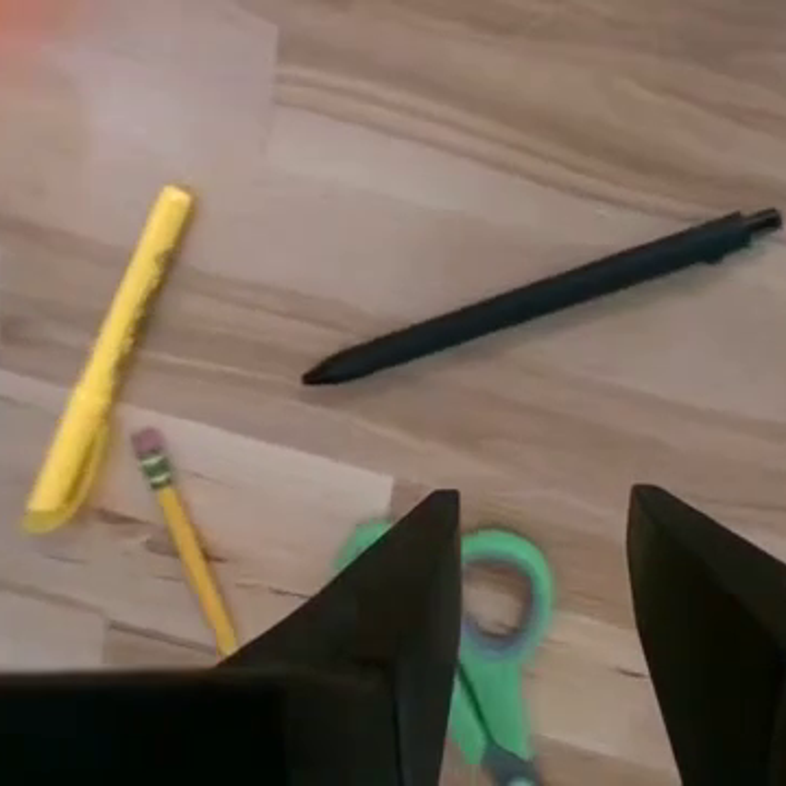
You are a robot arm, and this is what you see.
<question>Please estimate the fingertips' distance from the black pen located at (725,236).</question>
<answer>~114 mm</answer>
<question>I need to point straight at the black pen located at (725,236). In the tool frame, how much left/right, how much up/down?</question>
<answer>56 mm to the right, then 29 mm up</answer>
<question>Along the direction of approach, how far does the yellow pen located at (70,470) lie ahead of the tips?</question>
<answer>~120 mm</answer>
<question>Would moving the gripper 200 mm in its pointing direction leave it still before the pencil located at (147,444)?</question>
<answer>no</answer>
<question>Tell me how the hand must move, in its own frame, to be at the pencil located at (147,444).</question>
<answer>122 mm to the left, then 44 mm down, then 122 mm forward</answer>
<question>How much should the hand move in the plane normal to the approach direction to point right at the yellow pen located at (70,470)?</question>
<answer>149 mm to the left, then 53 mm down</answer>
